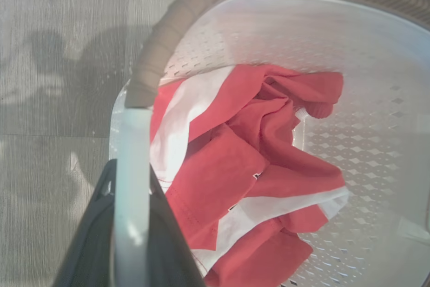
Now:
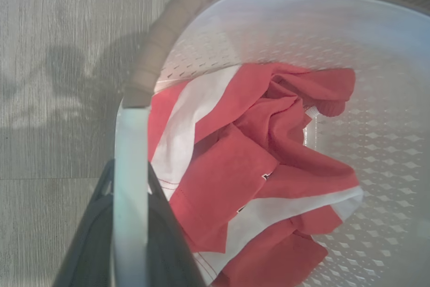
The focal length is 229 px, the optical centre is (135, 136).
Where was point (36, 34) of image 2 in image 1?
[30, 11]
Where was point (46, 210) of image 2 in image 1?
[36, 161]
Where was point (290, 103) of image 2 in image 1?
moved
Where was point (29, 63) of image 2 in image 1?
[22, 35]
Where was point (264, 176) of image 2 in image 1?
moved
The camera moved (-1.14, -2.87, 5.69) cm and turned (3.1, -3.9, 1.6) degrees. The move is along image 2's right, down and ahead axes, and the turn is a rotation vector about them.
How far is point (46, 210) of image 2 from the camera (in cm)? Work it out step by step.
Same point in image 1: (36, 161)
Lens distortion: small
With the camera's turn undone = (36, 161) rotated by (-3.1, 3.9, -1.6) degrees = (54, 175)
Parallax in y = 175 - 210 = -35 px
Pixels from centre = 175 - 136 = 39 px
Depth = (focal length * move down - pixels from centre * move ahead) / parallax = (229 * (-2.87) - 39 * 5.69) / (-35) = (-657.23 - 221.91) / (-35) = -879.14 / (-35) = 25.1 cm
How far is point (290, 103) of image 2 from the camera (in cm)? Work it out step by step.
Same point in image 1: it moved, so can't triangulate
Estimated depth ≈ 20.3 cm
